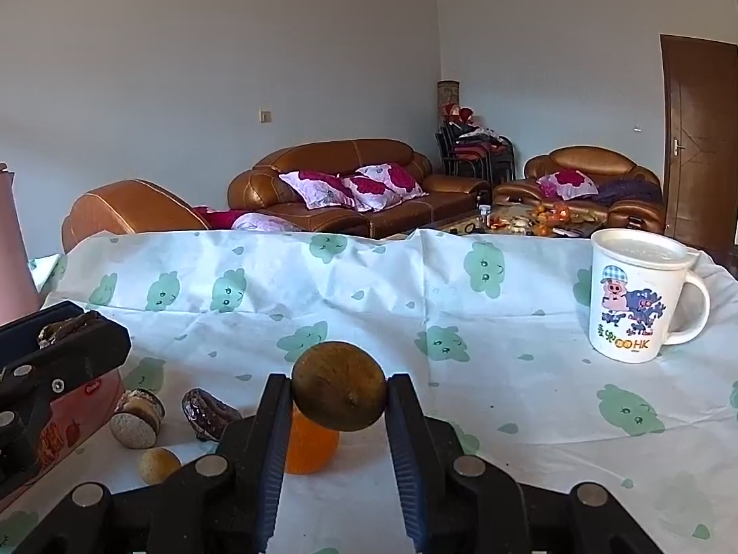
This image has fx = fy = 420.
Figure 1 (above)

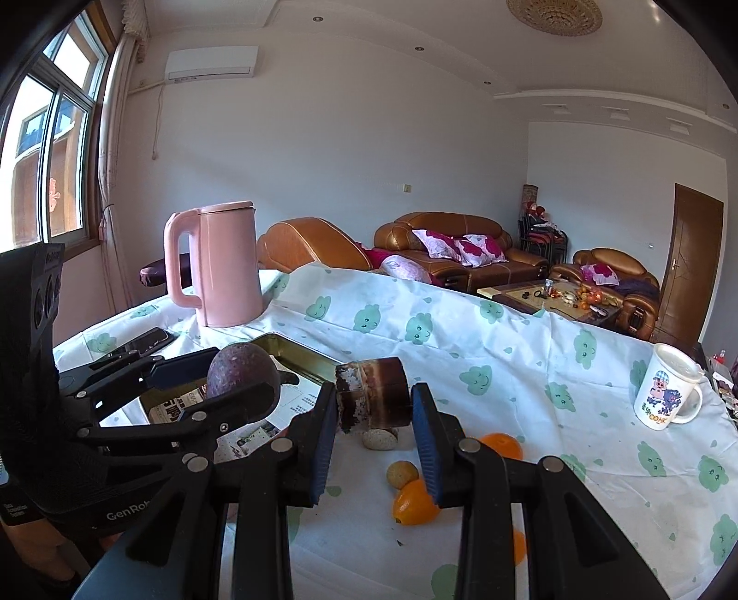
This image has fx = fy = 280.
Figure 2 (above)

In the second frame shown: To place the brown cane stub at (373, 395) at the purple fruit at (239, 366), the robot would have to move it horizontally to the left in the image.
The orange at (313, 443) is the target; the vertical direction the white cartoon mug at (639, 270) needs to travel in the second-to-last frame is down.
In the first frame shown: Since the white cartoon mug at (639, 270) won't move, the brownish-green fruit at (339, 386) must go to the right in the image to meet it.
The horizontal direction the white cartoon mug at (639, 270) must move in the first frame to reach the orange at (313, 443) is left.
